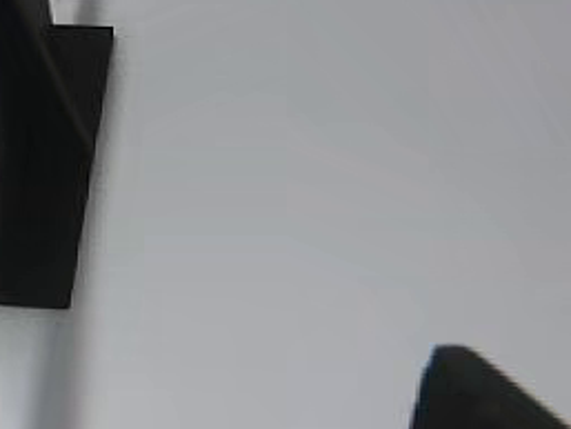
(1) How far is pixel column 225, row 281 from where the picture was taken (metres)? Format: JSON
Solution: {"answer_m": 0.433}
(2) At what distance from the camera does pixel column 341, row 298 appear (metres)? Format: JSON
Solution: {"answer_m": 0.432}
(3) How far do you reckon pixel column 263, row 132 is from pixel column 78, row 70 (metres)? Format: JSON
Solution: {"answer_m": 0.091}
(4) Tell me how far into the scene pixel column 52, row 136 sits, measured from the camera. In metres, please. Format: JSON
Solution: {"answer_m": 0.455}
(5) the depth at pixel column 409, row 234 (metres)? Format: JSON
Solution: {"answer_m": 0.453}
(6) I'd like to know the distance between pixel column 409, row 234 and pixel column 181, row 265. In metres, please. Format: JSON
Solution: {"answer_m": 0.094}
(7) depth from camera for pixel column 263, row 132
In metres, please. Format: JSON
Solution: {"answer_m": 0.482}
